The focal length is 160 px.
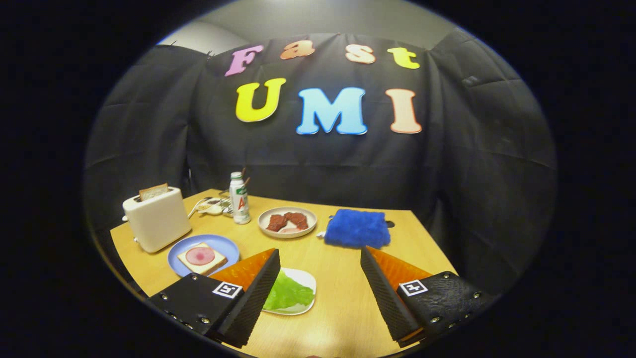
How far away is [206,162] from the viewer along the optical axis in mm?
789

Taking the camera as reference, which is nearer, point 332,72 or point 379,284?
point 379,284

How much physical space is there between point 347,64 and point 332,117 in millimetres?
284

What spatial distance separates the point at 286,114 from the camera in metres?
0.66

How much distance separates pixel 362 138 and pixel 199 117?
0.88 metres

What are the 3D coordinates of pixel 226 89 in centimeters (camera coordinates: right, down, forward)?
(-54.5, -62.0, 63.8)

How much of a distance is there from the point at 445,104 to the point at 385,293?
2.094 ft

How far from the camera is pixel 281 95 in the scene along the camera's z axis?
64.7cm

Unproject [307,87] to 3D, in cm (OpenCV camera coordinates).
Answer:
(-6.8, -50.5, 60.6)

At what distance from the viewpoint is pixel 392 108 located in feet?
1.67

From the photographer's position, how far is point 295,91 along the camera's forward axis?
627mm

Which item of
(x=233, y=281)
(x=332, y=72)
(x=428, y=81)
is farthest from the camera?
(x=332, y=72)

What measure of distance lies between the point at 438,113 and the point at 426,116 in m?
0.06

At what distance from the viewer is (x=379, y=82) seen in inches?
18.52

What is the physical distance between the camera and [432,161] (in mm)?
545

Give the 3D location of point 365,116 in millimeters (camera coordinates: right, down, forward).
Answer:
(171, -317, 578)

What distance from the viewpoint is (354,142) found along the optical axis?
62.8 cm

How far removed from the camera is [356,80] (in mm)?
509

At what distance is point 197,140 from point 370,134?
967 mm

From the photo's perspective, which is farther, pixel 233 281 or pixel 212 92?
pixel 212 92

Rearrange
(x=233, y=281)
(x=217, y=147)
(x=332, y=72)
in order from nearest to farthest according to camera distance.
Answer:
(x=233, y=281) < (x=332, y=72) < (x=217, y=147)

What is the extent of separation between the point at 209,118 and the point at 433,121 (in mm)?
1073

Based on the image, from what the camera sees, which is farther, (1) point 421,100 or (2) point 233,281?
(1) point 421,100
